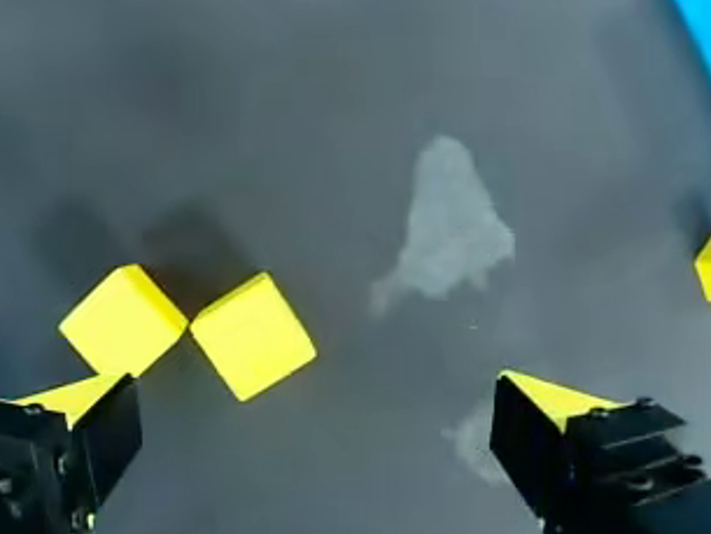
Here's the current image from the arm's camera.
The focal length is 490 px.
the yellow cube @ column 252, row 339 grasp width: 3.1cm
